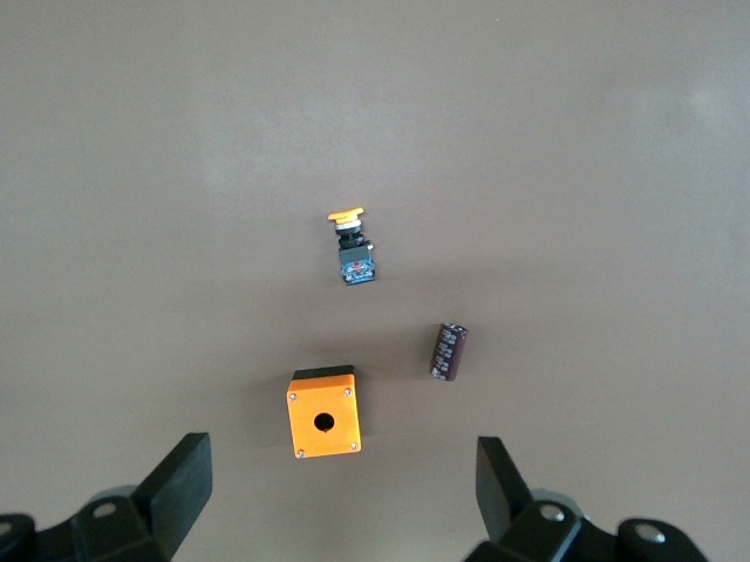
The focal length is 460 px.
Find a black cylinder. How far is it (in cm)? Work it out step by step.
Position in the image: (448, 353)
Opposite edges: (441, 380), (455, 324)
Apparent size = sqrt((455 - 441)**2 + (380 - 324)**2) = 58 px
Real size ~ 6.6 cm
Distance = focal length * real size / apparent size = 460 * 6.6 / 58 = 52.3 cm
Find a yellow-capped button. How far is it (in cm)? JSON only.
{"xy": [353, 248], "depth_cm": 48.7}
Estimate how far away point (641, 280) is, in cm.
53.8
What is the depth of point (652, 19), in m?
0.484
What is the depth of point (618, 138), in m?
0.506
